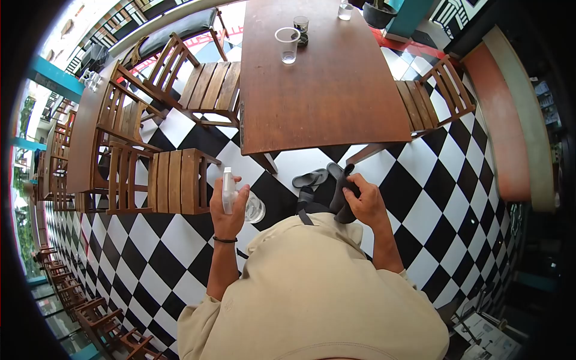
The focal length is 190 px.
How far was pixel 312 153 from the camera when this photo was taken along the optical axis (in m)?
1.445

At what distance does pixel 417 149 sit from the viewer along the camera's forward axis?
55.71 inches

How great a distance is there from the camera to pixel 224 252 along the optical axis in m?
0.330

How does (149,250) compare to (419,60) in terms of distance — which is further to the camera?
(419,60)

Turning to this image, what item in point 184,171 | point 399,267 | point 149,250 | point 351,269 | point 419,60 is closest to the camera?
point 351,269

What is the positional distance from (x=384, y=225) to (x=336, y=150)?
4.303 feet

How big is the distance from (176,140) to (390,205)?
207.7 centimetres

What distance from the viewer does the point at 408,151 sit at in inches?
56.01

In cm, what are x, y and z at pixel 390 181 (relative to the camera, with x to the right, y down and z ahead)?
(87.7, 1.2, 147.0)

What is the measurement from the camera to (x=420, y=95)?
1028 mm

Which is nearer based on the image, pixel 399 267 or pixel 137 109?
pixel 399 267

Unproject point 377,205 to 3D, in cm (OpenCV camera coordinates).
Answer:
(17.7, 5.2, 35.0)

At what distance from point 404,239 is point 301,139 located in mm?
1452

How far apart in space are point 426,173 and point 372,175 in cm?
63.0

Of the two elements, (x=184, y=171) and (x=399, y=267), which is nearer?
(x=399, y=267)

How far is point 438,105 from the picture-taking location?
1.412 metres

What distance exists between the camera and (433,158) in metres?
1.431

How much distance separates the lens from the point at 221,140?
1.542 meters

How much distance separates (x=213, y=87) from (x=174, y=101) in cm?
28.4

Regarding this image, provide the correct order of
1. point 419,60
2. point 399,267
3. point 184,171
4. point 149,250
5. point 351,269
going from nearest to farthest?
point 351,269 → point 399,267 → point 184,171 → point 149,250 → point 419,60

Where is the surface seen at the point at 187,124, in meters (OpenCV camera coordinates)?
(-0.992, -0.528, 1.521)

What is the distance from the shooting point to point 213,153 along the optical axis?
1.510 meters

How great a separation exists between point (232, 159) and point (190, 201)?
0.549m
